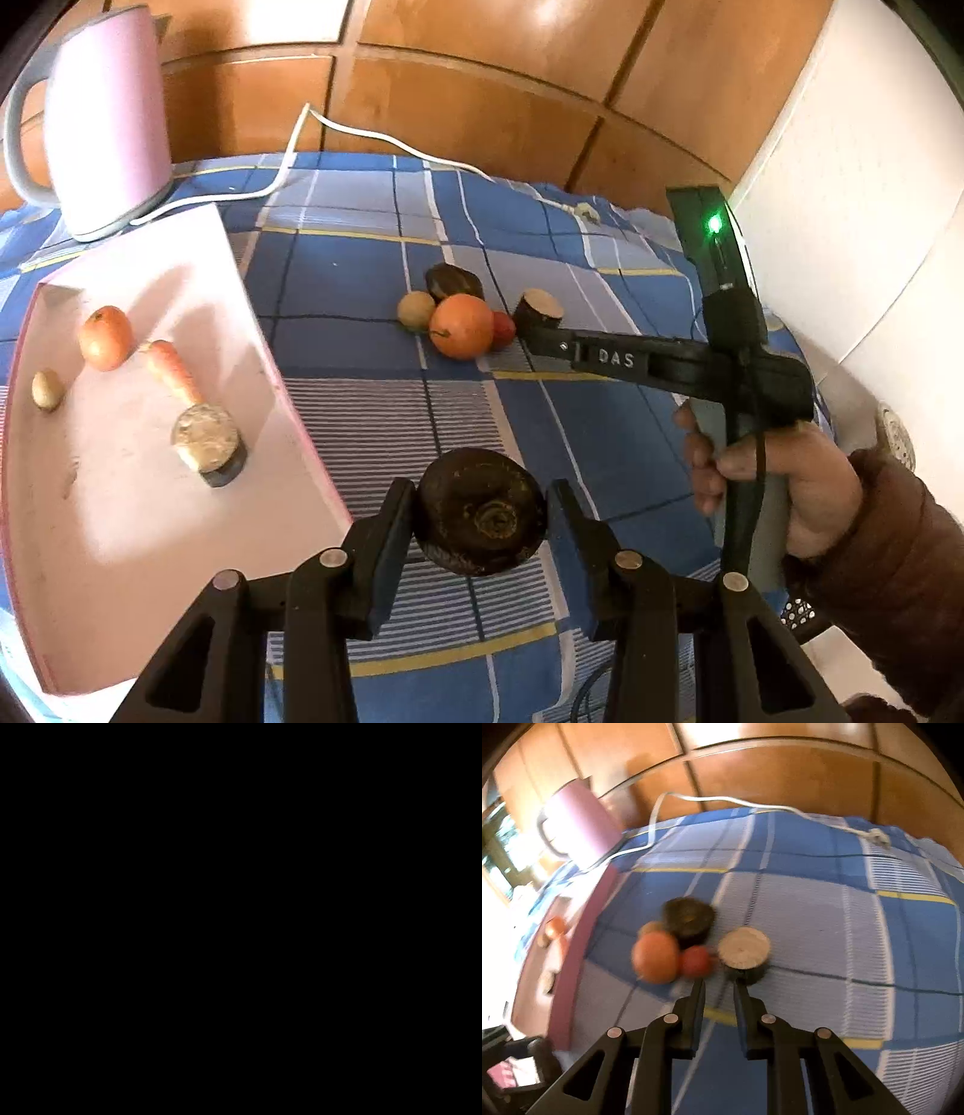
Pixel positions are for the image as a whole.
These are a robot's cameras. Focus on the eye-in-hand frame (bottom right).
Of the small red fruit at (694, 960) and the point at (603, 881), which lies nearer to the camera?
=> small red fruit at (694, 960)
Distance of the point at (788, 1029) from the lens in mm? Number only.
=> 68
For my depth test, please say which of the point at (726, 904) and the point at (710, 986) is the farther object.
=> point at (726, 904)
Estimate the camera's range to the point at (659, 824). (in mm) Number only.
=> 373
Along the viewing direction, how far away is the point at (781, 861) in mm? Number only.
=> 198
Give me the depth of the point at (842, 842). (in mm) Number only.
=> 171
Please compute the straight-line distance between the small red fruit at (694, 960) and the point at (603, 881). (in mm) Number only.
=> 220
